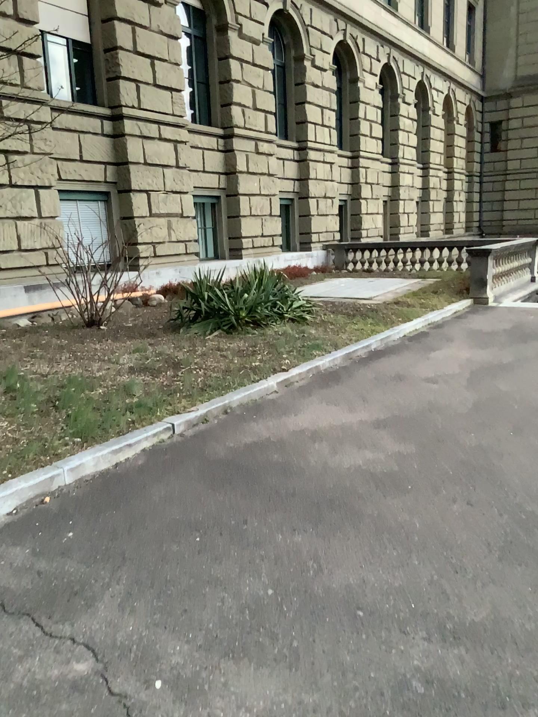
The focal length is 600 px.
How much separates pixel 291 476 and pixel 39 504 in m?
1.49

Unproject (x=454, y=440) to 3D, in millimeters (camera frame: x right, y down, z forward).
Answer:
(1326, 635, 4250)

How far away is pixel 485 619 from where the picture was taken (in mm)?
2379

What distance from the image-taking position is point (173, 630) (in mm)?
2326

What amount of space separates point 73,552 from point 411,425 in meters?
2.65

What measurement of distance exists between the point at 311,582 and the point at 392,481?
116 cm

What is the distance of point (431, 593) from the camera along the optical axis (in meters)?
2.54

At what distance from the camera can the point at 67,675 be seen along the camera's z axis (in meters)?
2.11

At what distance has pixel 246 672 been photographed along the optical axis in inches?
83.0

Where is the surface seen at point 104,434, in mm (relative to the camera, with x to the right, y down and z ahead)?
(-1180, 601, 4289)

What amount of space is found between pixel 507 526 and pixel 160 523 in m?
1.81

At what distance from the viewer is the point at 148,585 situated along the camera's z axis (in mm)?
2617

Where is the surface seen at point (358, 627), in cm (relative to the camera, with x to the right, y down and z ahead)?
(36, 109, 234)

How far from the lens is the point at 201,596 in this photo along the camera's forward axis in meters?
2.54

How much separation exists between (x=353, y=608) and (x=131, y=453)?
2112mm

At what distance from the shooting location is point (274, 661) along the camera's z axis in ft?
7.11

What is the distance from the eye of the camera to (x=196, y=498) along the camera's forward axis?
3.44m
